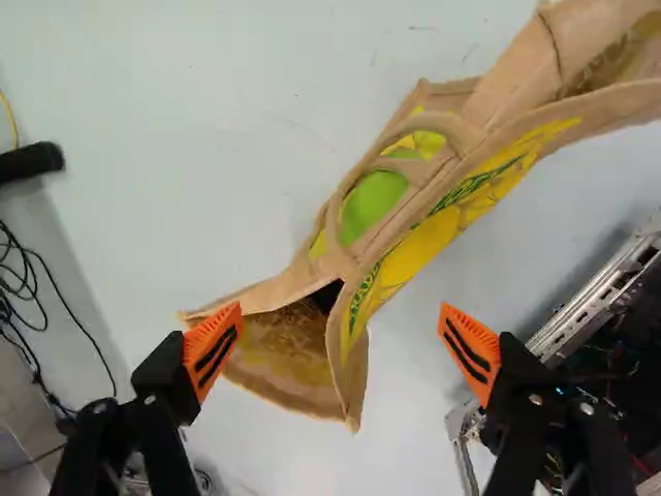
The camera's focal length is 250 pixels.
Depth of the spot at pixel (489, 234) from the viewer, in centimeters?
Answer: 46.9
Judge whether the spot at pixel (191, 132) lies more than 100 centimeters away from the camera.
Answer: No
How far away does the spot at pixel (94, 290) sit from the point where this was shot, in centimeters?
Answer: 68.3
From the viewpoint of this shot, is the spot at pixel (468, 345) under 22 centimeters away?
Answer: Yes
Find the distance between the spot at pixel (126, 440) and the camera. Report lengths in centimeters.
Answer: 10.5
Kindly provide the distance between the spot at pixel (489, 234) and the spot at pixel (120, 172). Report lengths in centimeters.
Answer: 81.0
